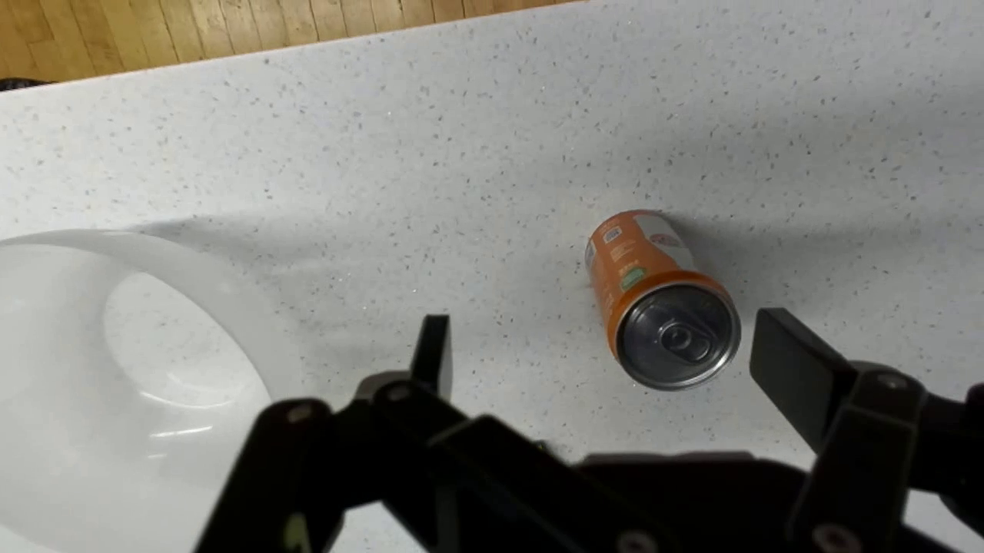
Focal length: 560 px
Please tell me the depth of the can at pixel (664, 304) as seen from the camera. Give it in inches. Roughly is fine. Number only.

9

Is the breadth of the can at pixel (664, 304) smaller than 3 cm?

no

